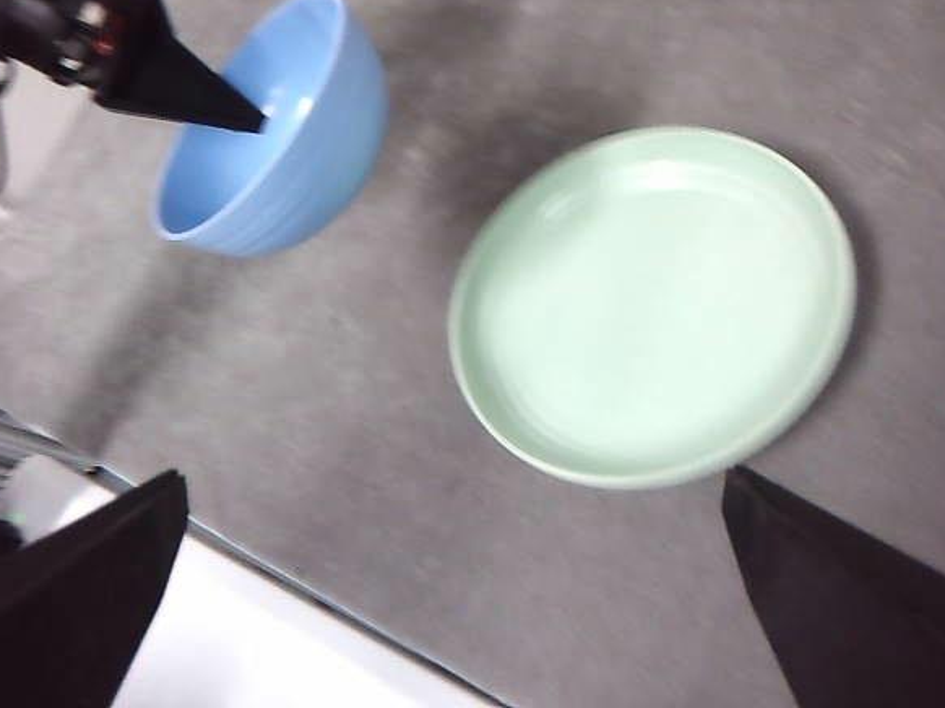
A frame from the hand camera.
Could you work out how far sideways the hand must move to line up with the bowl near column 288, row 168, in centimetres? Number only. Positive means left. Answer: 6.9
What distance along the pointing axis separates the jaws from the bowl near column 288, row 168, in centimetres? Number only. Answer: 20.0
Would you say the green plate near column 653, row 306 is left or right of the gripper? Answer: right
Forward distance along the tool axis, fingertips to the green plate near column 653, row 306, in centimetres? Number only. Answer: 25.7
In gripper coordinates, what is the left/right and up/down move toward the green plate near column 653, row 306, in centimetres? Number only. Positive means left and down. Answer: [-10.4, 6.3]
